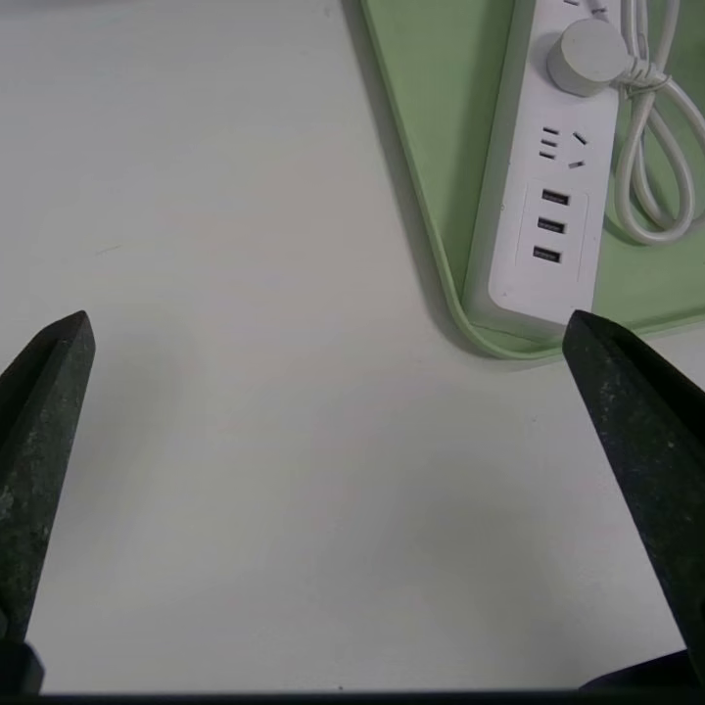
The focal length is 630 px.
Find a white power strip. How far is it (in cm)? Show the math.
Location: (551, 140)
Edge pixels: (488, 154), (609, 174)
Size in the image = √((609 − 488)² + (174 − 154)²) = 123 px
Actual size ≈ 5.5 cm
Distance = focal length × actual size ÷ size in the image = 630 × 5.5 ÷ 123 = 28.2 cm
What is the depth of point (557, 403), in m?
0.30
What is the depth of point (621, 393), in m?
0.10
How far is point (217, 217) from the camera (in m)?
0.30
